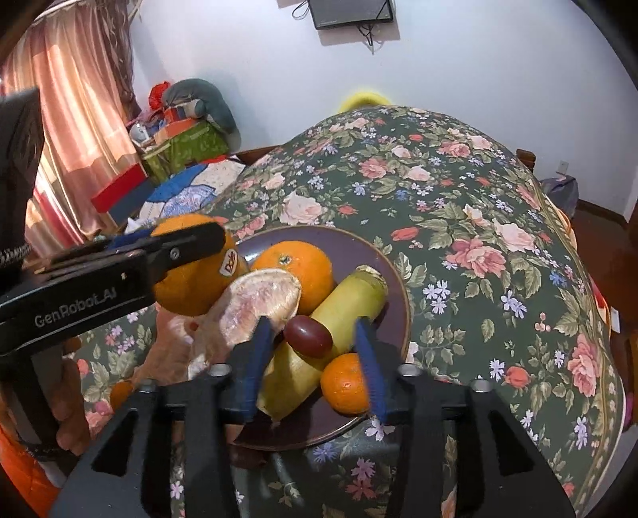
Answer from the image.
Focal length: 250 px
<question>Tell me how far it is between the floral tablecloth near <479, 239> and the small mandarin near <345, 385>. Answer in a sentence.</question>
<answer>It's about 20.1 cm.</answer>
<question>Tell me how far it is between the point at <277, 224> and the point at <479, 103>. Answer in a sentence.</question>
<answer>It's about 133.6 cm.</answer>
<question>Tell me how far it is between the long yellow-green fruit near <343, 303> and the plate near <397, 315>. Answer in a sentence.</question>
<answer>It's about 4.0 cm.</answer>
<question>Tell me how far it is between the small dark red fruit near <308, 336> and the point at <453, 224>. Answer in a sentence.</question>
<answer>It's about 19.9 cm.</answer>
<question>Tell me how far it is between the point at <354, 144> and the point at <419, 154>. Answer in a sentence.</question>
<answer>It's about 11.9 cm.</answer>
<question>Tell me how far it is between the point at <407, 122> and the point at <264, 256>. Answer in a sentence.</question>
<answer>It's about 44.1 cm.</answer>
